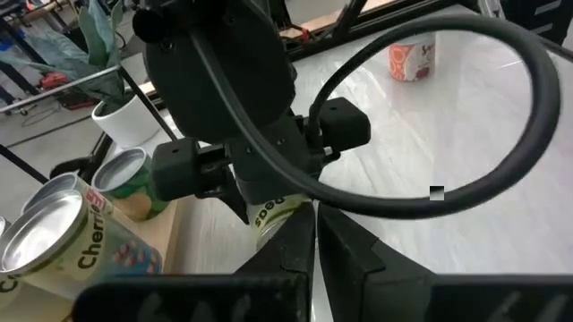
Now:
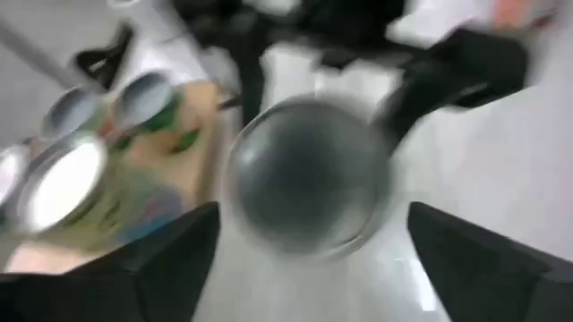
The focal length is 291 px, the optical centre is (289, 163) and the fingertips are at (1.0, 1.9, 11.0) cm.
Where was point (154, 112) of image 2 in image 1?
[130, 176]
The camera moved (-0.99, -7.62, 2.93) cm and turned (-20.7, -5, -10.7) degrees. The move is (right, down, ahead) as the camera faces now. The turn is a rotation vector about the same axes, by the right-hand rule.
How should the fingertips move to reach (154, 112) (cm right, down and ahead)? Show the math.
In image 1: (130, 176)
Lens distortion: small
Without the rotation = (130, 176) rotated by (20.7, 5, 10.7) degrees = (162, 41)
Parallax in y = 41 - 112 = -71 px
Pixels from centre = 41 - 163 = -122 px
Depth = (focal length × move down - pixels from centre × move ahead) / parallax = (291 × (-7.62) - (-122) × 2.93) / (-71) = (-2217.42 - (-357.46)) / (-71) = -1859.96 / (-71) = 26.2 cm
Right of the camera = (x - centre x) × depth / focal length = (154 - 289) × 26.2 / 291 = -12.2 cm
Down from the camera = (y - centre y) × depth / focal length = (112 - 163) × 26.2 / 291 = -4.6 cm
From the fingertips = (right, down, depth) - fingertips = (-12.2, -4.6, 26.2) - (1.0, 1.9, 11.0) = (-13.2, -6.5, 15.2) cm
Between the fingers? no
